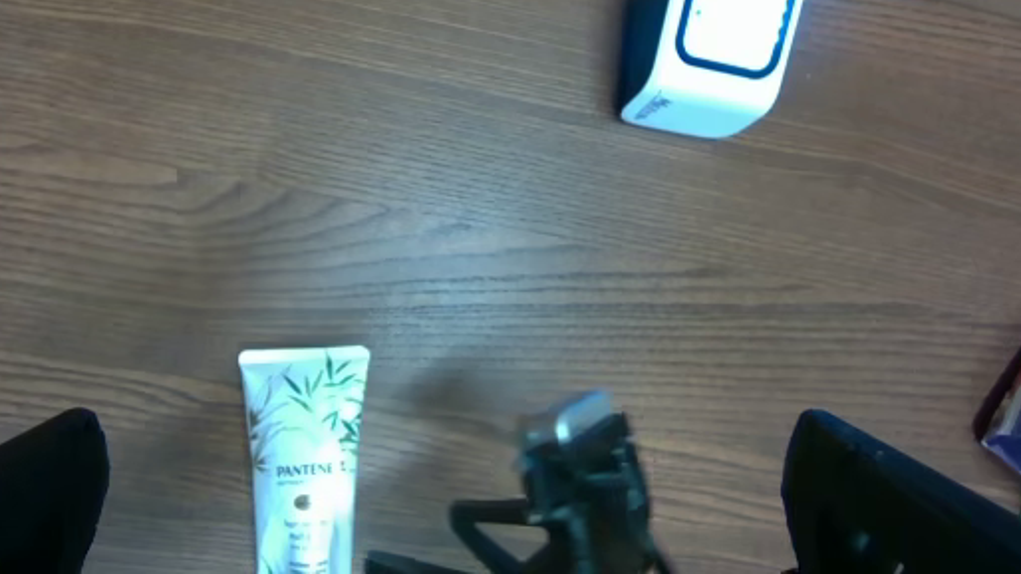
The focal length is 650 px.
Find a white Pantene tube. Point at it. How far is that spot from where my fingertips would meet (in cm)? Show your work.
Where the fingertips would meet: at (429, 447), depth: about 9.5 cm
White Pantene tube: at (306, 457), depth: about 36.8 cm
Ahead = object depth - fingertip depth = 36.8 - 9.5 = 27.3 cm
Right of the fingertips: about -7.3 cm
Down from the fingertips: about 10.3 cm
Total distance = sqrt(ahead^2 + right^2 + down^2) = sqrt(27.3^2 + (-7.3)^2 + 10.3^2) = 30.1 cm
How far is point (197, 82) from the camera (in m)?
0.407
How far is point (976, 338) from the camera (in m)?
0.492
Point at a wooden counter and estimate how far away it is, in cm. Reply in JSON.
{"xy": [195, 120], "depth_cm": 40.3}
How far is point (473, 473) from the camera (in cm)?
40.5
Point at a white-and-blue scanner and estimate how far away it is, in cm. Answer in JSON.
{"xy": [714, 26], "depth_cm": 39.9}
